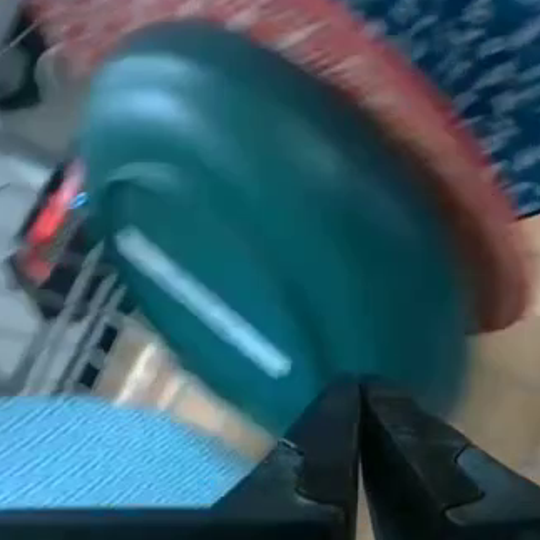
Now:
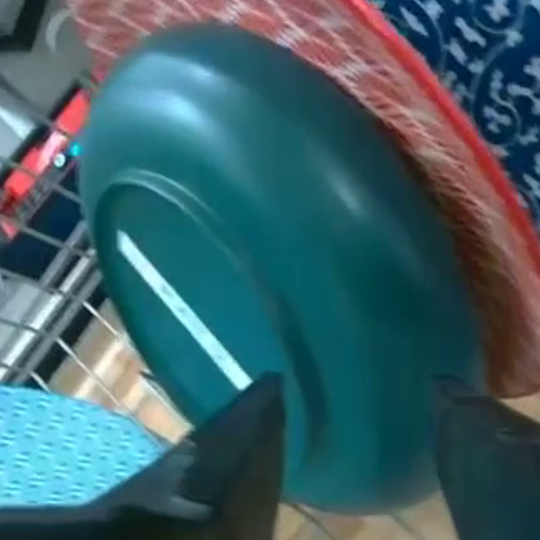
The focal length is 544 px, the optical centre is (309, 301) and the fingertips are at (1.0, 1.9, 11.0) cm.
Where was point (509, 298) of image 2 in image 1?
[481, 223]
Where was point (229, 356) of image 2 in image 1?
[246, 323]
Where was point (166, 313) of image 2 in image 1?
[183, 298]
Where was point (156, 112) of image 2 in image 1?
[140, 109]
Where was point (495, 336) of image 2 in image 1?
[481, 265]
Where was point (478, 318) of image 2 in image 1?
[459, 258]
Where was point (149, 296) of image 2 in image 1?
[166, 286]
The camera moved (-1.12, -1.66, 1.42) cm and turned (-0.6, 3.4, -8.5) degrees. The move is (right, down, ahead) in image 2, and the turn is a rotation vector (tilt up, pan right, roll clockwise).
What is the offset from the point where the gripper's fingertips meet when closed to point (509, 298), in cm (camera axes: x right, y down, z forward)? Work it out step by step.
In image 1: (481, 223)
Lens distortion: small
With the camera's turn undone = (481, 223) rotated by (0.6, -3.4, 8.5) degrees = (456, 242)
Parallax in y = 242 - 298 = -56 px
Pixels from centre = 242 - 301 = -59 px
Depth = (focal length × move down - pixels from centre × move ahead) / parallax = (544 × (-1.66) - (-59) × 1.42) / (-56) = (-903.04 - (-83.78)) / (-56) = -819.26 / (-56) = 14.6 cm
Right of the camera = (x - centre x) × depth / focal length = (509 - 309) × 14.6 / 544 = 5.4 cm
Down from the camera = (y - centre y) × depth / focal length = (298 - 301) × 14.6 / 544 = -0.1 cm
From the fingertips = (right, down, depth) - fingertips = (5.4, -0.1, 14.6) - (1.0, 1.9, 11.0) = (4.4, -2.0, 3.6) cm
If I closed now, would that point be between the fingertips? no
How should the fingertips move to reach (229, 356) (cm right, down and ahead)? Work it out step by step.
In image 1: (246, 323)
Lens distortion: small
With the camera's turn undone = (246, 323) rotated by (0.6, -3.4, 8.5) degrees = (211, 305)
Parallax in y = 305 - 356 = -51 px
Pixels from centre = 305 - 301 = 4 px
Depth = (focal length × move down - pixels from centre × move ahead) / parallax = (544 × (-1.66) - 4 × 1.42) / (-51) = (-903.04 - 5.68) / (-51) = -908.72 / (-51) = 17.8 cm
Right of the camera = (x - centre x) × depth / focal length = (229 - 309) × 17.8 / 544 = -2.6 cm
Down from the camera = (y - centre y) × depth / focal length = (356 - 301) × 17.8 / 544 = 1.8 cm
From the fingertips = (right, down, depth) - fingertips = (-2.6, 1.8, 17.8) - (1.0, 1.9, 11.0) = (-3.6, -0.1, 6.8) cm
If I closed now, would that point be between the fingertips? no
